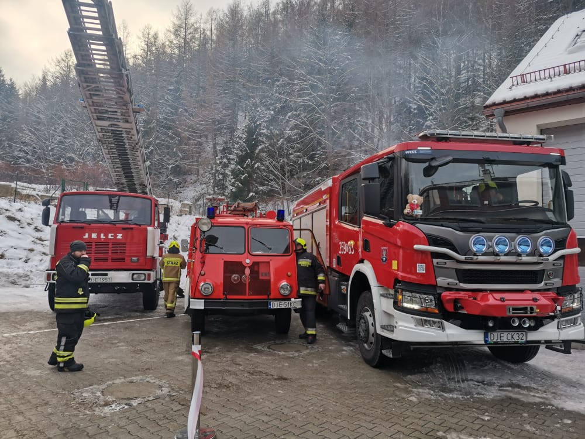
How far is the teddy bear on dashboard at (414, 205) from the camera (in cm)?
484.4
